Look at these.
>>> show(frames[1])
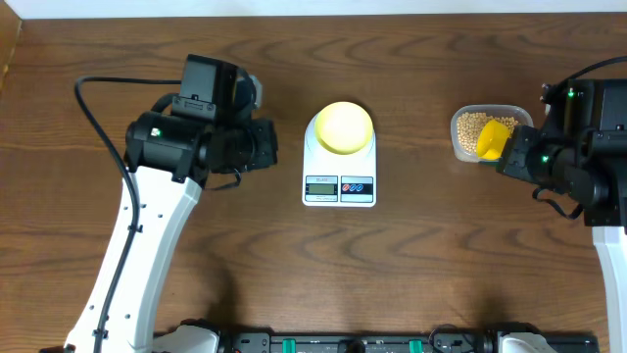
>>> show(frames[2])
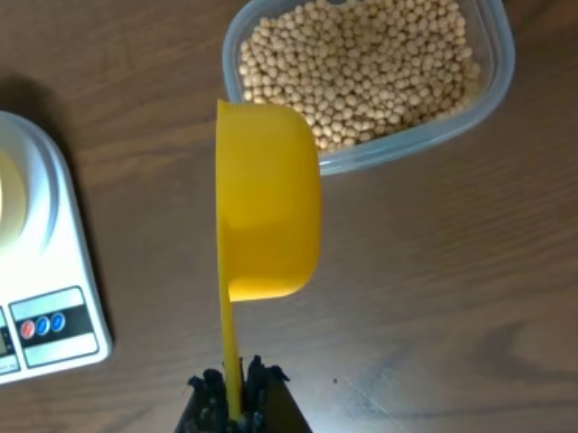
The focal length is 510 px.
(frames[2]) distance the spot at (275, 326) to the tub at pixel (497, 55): 22.5 centimeters
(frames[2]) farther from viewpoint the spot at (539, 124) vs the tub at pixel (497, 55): the spot at (539, 124)
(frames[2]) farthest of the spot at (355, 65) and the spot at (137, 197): the spot at (137, 197)
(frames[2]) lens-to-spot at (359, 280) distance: 36.9 centimeters
